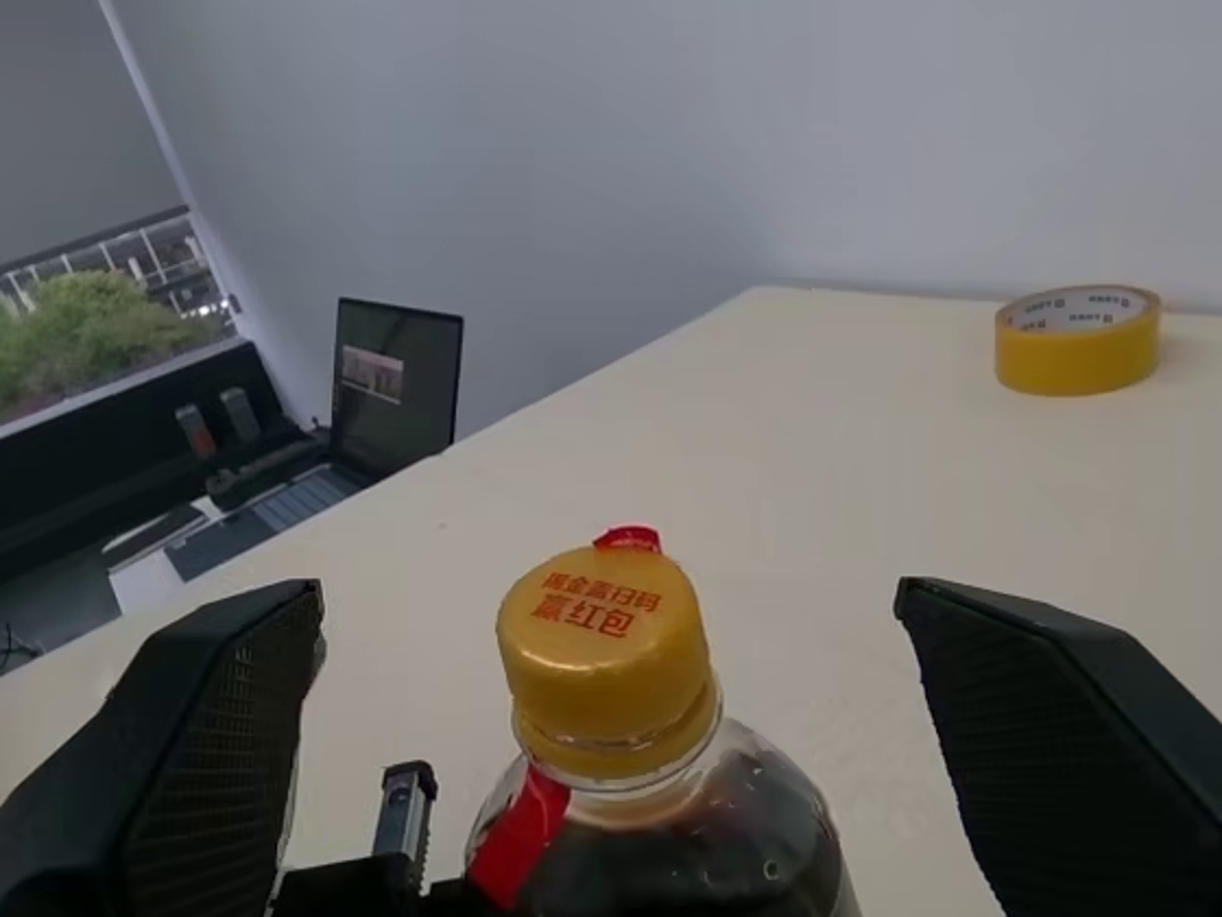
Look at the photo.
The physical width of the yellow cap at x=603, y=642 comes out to 0.025 meters.
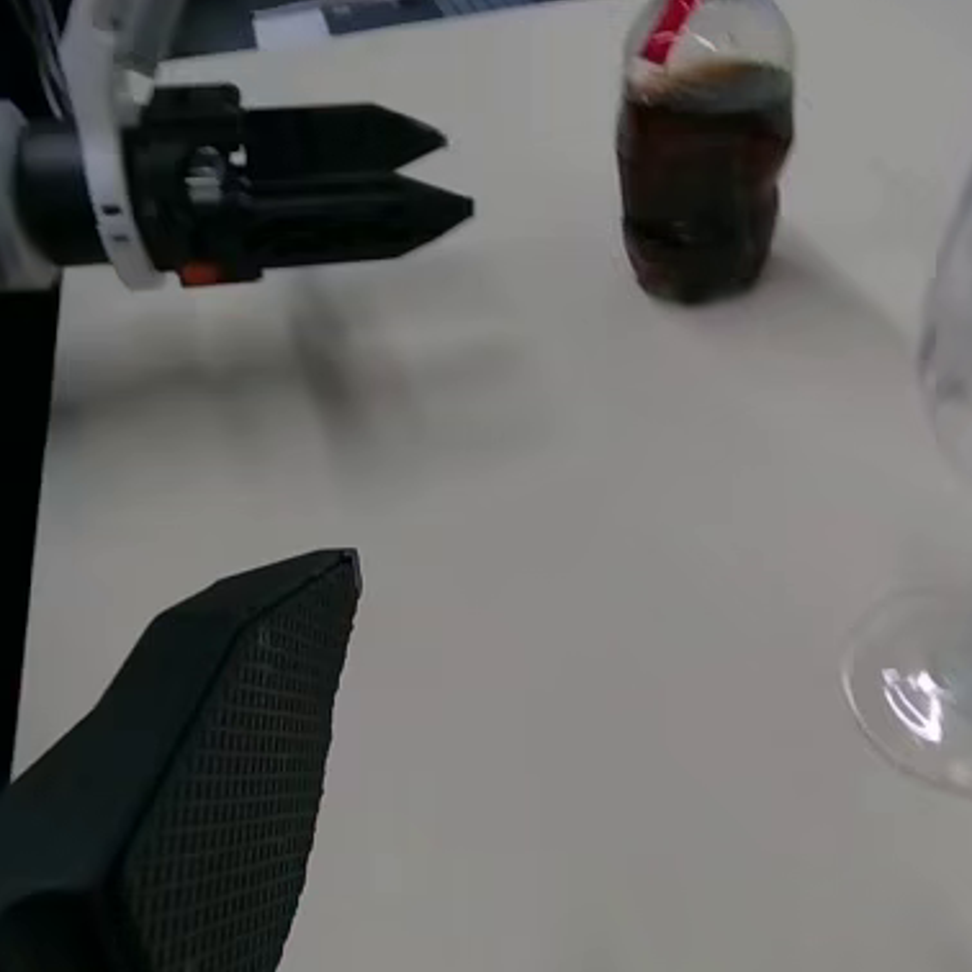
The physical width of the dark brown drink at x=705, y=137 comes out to 0.061 meters.
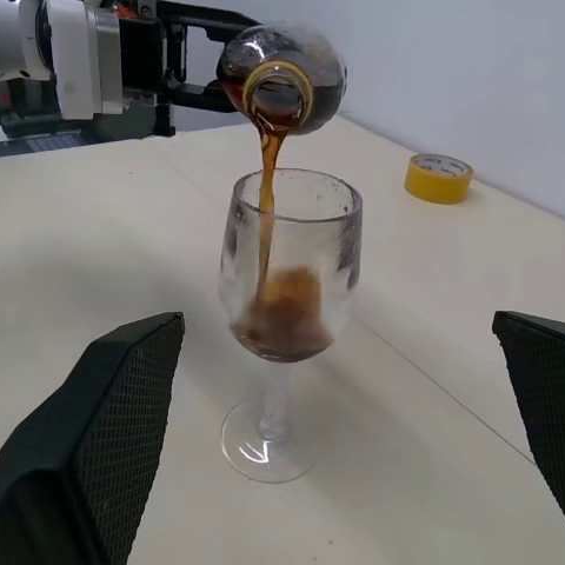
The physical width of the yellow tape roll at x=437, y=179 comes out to 0.083 meters.
